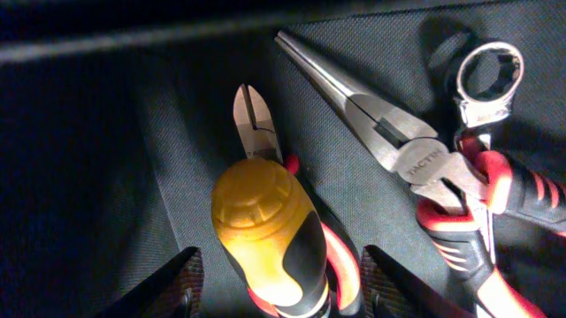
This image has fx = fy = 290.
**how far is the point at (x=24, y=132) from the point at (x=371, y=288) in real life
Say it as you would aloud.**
Ten centimetres

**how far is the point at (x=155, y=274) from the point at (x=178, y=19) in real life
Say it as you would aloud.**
Eight centimetres

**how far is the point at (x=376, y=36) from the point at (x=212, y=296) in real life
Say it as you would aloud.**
Fourteen centimetres

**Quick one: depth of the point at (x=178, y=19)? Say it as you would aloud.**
Nine centimetres

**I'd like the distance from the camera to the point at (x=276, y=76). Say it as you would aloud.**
Ten centimetres

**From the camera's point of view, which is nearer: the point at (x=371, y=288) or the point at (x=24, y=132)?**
The point at (x=24, y=132)

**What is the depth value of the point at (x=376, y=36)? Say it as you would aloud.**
Nine centimetres

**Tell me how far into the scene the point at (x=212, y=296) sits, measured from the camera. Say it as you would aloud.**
Fifteen centimetres

